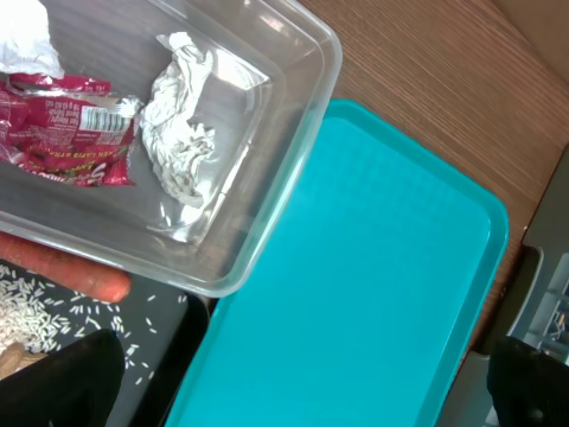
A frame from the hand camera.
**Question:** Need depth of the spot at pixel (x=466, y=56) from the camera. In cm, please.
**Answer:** about 41.7 centimetres

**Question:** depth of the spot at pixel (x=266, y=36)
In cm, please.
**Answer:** about 28.4 centimetres

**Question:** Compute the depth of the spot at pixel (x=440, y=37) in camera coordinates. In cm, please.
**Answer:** about 40.1 centimetres

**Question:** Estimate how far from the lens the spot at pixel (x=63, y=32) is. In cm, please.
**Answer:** about 27.9 centimetres

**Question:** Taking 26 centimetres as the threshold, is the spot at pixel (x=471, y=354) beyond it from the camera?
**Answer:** yep

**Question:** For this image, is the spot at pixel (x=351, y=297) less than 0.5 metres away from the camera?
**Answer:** yep

